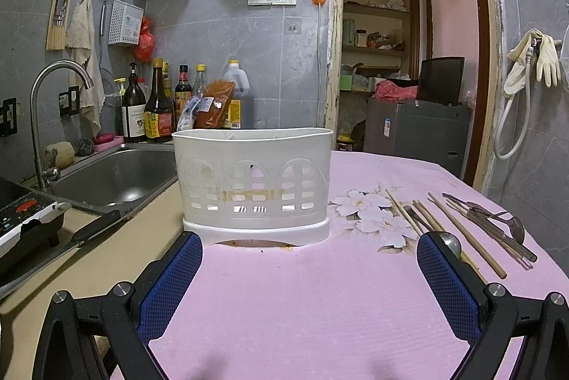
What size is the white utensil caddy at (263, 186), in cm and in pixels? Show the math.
Actual span ≈ 17.5 cm
Opposite edges: (179, 188), (329, 186)
Span in pixels = √((329 - 179)² + (188 - 186)²) = 150 px
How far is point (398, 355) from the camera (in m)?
0.143
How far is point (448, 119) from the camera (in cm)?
125.6
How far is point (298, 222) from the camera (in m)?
0.288
